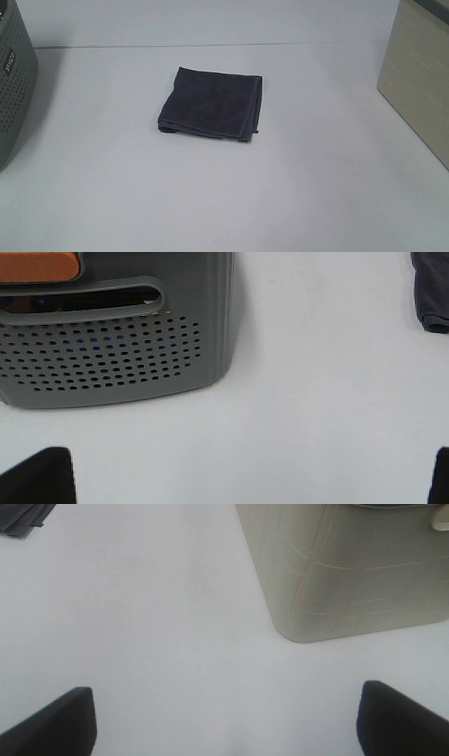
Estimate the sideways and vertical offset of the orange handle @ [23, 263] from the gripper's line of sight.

Left: 12.5 cm, up: 3.5 cm.

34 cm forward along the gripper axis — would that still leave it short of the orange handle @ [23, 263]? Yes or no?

No.

